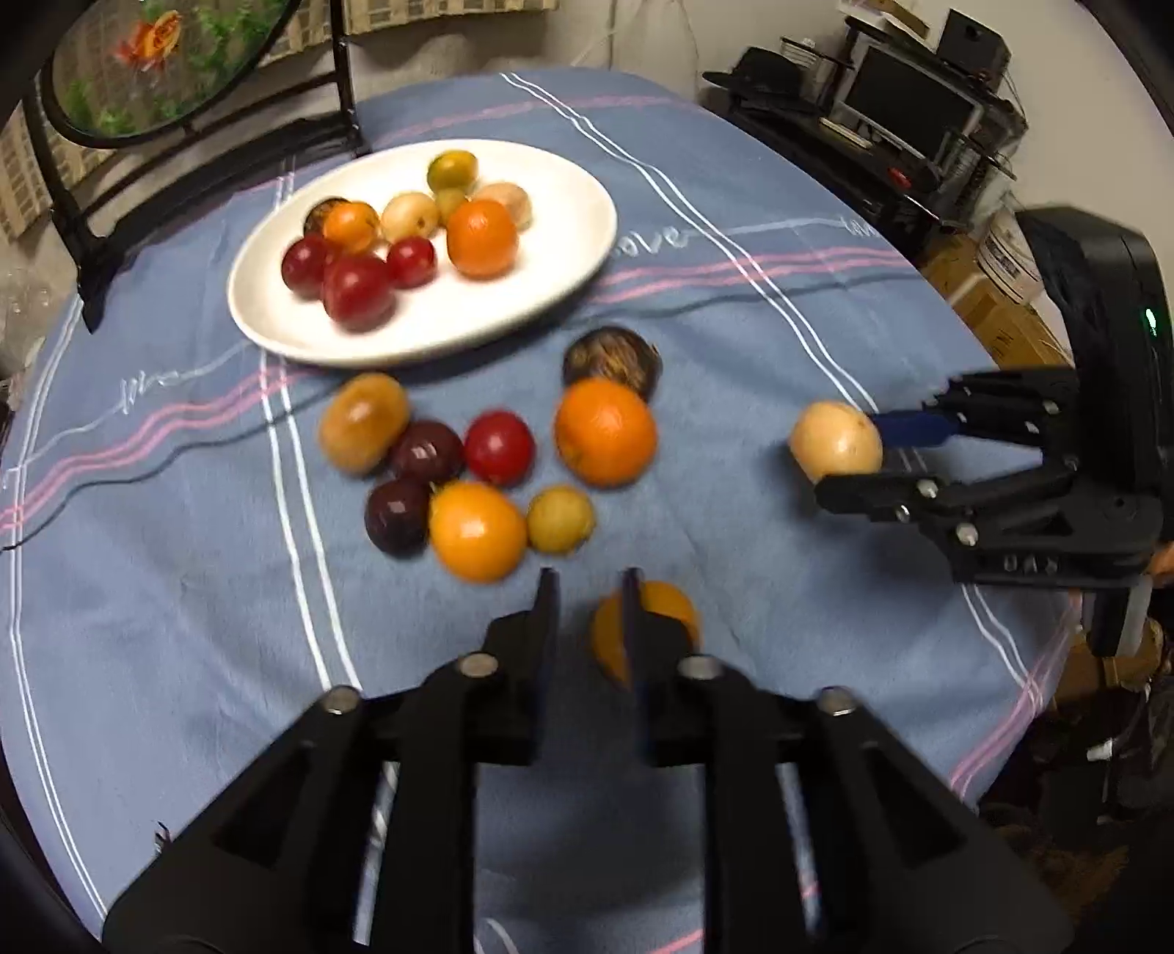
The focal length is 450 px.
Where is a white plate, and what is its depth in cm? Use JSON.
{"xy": [454, 312], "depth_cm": 23.1}
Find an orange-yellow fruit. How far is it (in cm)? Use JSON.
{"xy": [833, 439], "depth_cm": 15.8}
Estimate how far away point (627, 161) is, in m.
0.328
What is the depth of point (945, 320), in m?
0.298
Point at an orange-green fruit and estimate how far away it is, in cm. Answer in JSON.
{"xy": [475, 525], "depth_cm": 15.5}
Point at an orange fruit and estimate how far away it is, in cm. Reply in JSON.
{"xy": [605, 432], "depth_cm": 16.9}
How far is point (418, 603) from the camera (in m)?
0.165
